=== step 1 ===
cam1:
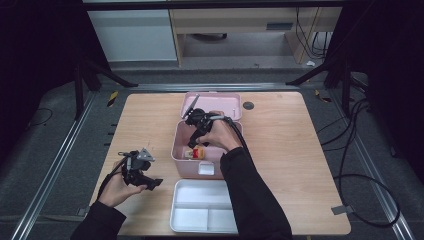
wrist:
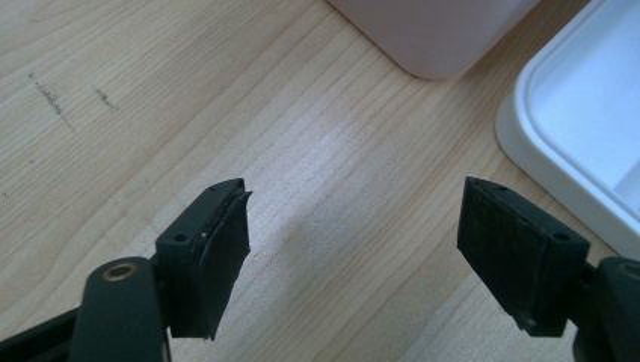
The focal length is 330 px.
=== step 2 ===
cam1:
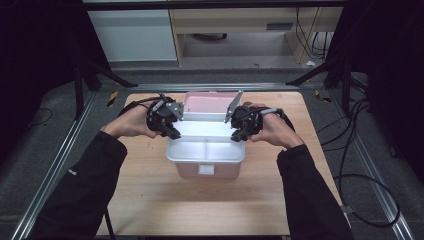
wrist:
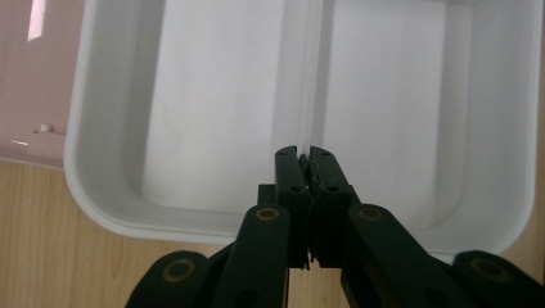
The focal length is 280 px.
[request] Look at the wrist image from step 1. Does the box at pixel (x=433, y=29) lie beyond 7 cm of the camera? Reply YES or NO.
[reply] YES
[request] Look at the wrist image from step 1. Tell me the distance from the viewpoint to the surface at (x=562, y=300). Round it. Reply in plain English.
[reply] The surface at (x=562, y=300) has a depth from the camera of 7 cm.
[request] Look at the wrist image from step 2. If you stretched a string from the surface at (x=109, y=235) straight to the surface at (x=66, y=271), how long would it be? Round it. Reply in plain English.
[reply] The surface at (x=109, y=235) and the surface at (x=66, y=271) sit about 6 cm from each other.
